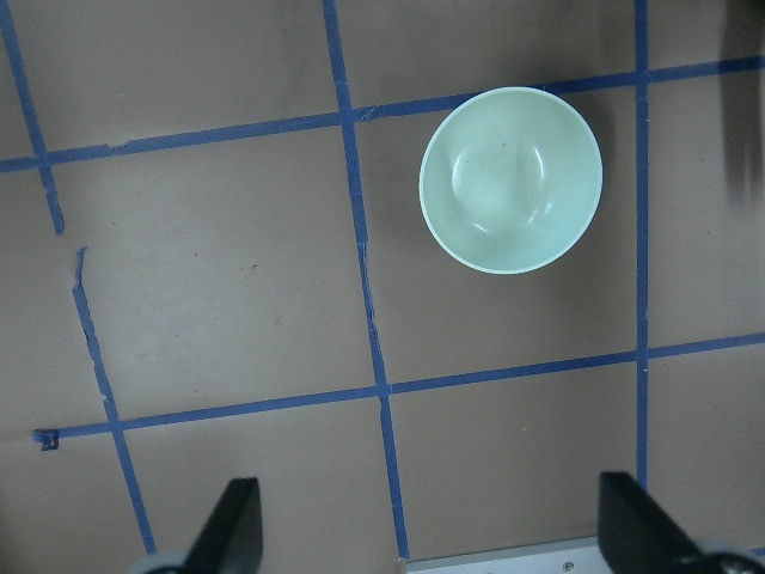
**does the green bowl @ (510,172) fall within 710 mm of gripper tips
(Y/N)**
Y

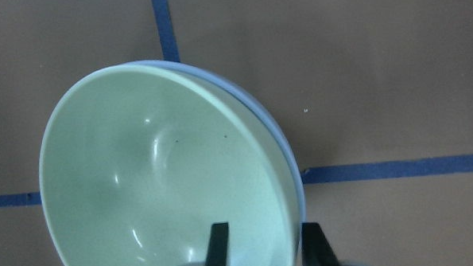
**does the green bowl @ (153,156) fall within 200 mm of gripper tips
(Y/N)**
Y

